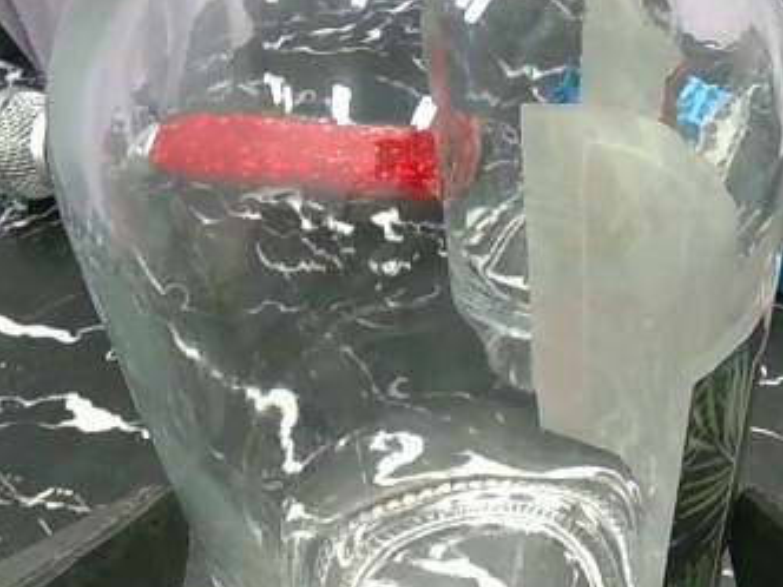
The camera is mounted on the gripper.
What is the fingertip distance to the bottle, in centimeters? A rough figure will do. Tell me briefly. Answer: That's about 8 cm.
